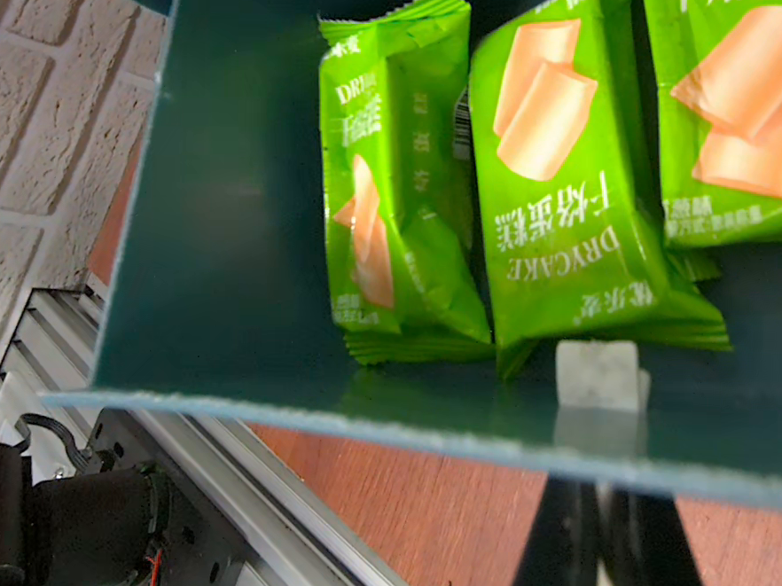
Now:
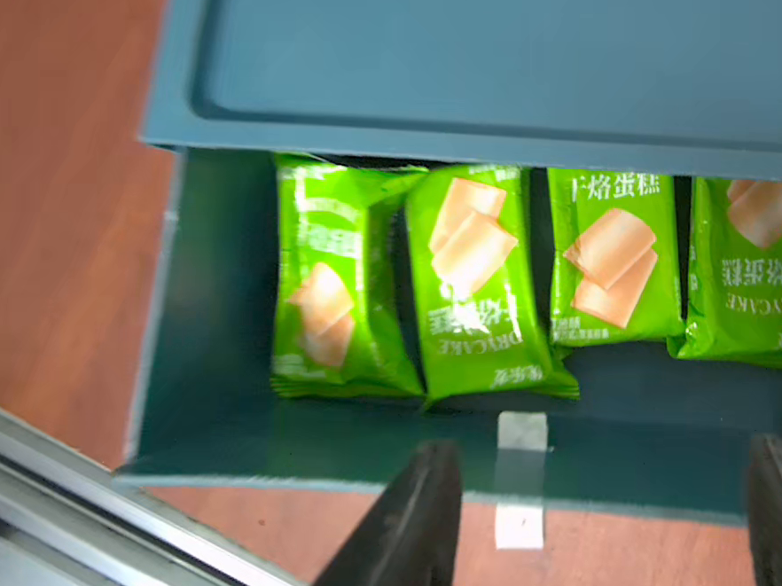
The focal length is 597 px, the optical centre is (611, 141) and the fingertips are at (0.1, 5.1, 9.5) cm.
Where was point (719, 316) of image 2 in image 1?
out of view
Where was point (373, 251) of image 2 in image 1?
[413, 134]
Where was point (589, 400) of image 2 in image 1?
[753, 357]
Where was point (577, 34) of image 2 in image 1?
out of view
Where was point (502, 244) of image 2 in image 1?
[581, 98]
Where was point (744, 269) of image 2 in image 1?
out of view
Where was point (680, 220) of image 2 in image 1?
out of view
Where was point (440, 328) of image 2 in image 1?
[509, 241]
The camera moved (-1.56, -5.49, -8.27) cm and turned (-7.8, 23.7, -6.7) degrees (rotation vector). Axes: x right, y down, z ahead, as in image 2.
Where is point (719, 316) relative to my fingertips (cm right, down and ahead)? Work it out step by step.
Same point in image 1: out of view, so can't triangulate
Depth ≈ 17.3 cm
Right of the camera ≈ 3.1 cm
Down from the camera ≈ 4.7 cm
Offset = (right, down, depth) - fingertips = (3.1, 4.7, 17.3) - (0.1, 5.1, 9.5) = (3.0, -0.4, 7.8) cm
Is that point where the fingertips would close? no
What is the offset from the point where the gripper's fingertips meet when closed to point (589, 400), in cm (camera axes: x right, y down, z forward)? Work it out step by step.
Same point in image 1: (753, 357)
Lens distortion: small, but non-square pixels can throw off triangulation
Depth ≈ 19.5 cm
Right of the camera ≈ -0.7 cm
Down from the camera ≈ 7.9 cm
Offset = (right, down, depth) - fingertips = (-0.7, 7.9, 19.5) - (0.1, 5.1, 9.5) = (-0.8, 2.8, 10.0) cm
Is that point where the fingertips would close? no
